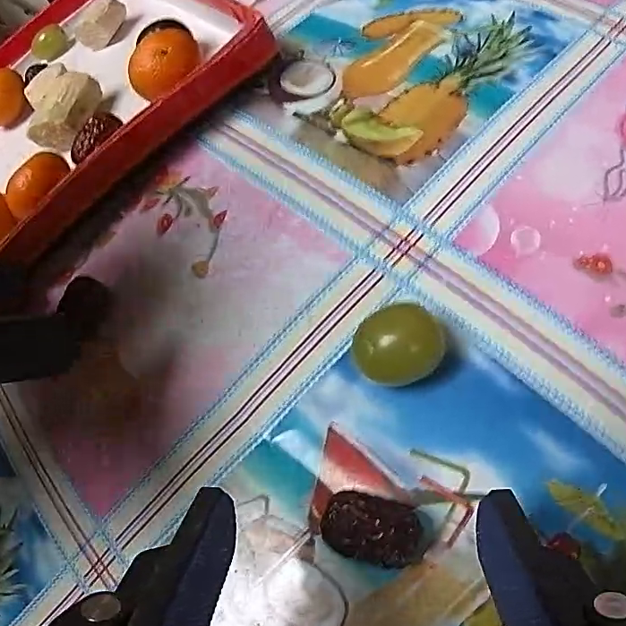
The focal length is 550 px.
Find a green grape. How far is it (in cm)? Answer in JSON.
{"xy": [398, 345], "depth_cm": 14.9}
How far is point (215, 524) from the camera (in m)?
0.101
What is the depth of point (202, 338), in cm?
18.8
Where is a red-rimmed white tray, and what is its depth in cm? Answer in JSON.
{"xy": [212, 87], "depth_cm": 21.1}
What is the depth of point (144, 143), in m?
0.209
